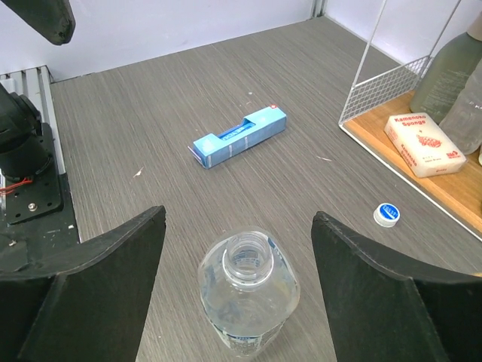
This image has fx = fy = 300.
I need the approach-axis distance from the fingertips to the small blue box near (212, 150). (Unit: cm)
Approx. 24 cm.
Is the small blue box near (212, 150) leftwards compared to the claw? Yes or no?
yes
